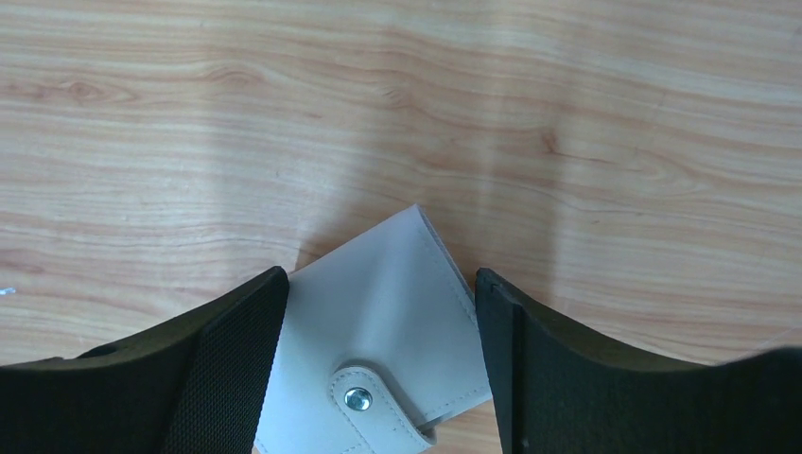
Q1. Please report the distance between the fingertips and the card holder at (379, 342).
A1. 0.9 in

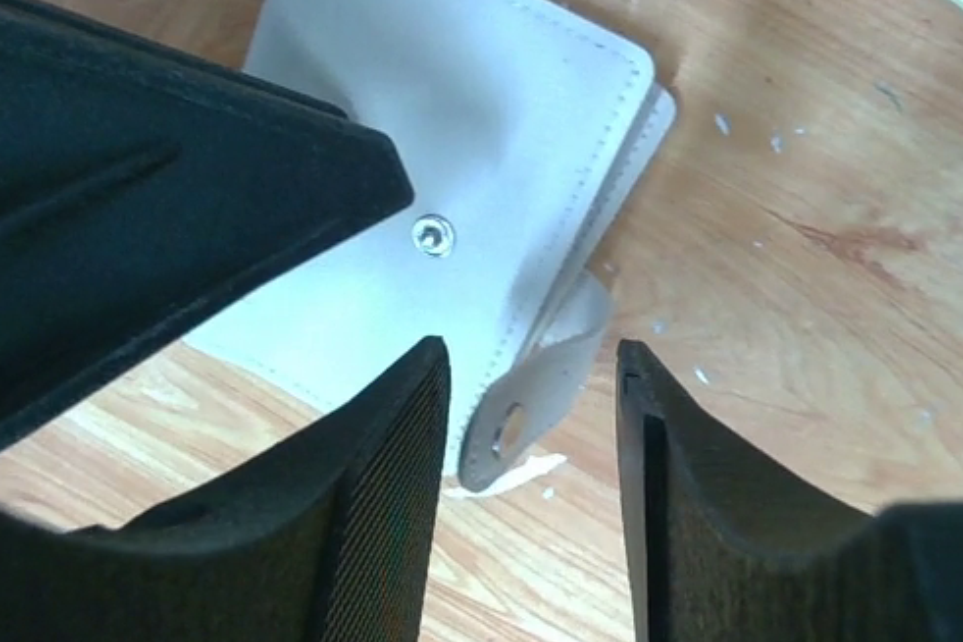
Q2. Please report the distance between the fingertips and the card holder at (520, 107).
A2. 1.8 in

